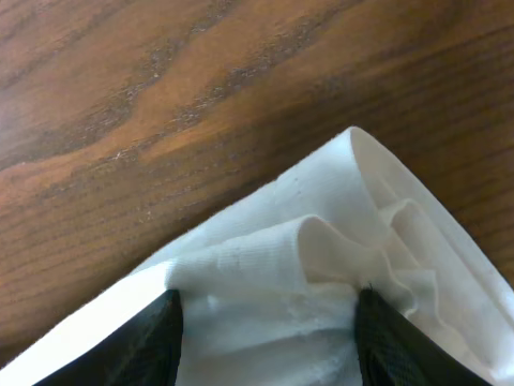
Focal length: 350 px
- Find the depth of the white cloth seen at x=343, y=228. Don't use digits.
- nine centimetres
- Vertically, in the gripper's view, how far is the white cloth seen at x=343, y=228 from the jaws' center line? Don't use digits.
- up: two centimetres
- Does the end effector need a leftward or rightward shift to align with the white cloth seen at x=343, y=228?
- right
